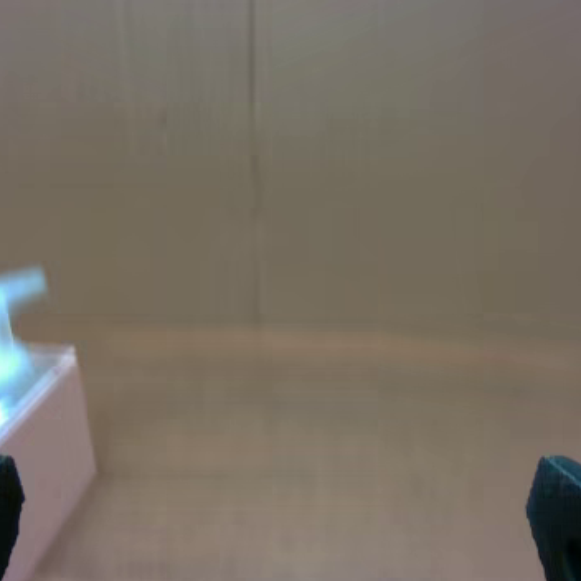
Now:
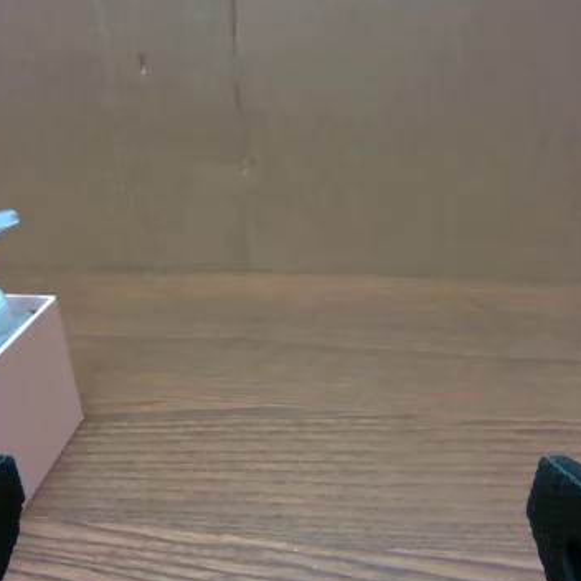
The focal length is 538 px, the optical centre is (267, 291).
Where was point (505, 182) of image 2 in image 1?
[513, 248]
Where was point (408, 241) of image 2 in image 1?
[417, 303]
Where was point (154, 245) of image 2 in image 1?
[169, 299]
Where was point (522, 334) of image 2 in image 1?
[531, 399]
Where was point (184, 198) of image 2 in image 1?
[200, 256]
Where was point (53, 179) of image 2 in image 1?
[75, 234]
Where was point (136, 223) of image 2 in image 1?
[152, 278]
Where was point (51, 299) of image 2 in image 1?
[73, 355]
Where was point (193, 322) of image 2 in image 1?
[206, 378]
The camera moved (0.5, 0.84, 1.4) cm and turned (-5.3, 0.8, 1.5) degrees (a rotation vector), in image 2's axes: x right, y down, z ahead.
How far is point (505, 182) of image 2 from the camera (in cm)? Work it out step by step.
Match in image 1: (513, 248)
Lens distortion: small
With the camera's turn undone = (513, 248) rotated by (5.3, -0.8, -1.5) degrees = (505, 191)
Shift in y = 191 - 182 = 9 px, too small to triangulate
Depth by eye ≈ 56.7 cm
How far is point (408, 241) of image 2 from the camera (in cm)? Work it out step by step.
Match in image 1: (417, 303)
Lens distortion: small
With the camera's turn undone = (417, 303) rotated by (5.3, -0.8, -1.5) degrees = (409, 249)
Shift in y = 249 - 241 = 8 px, too small to triangulate
Depth by eye ≈ 60.9 cm
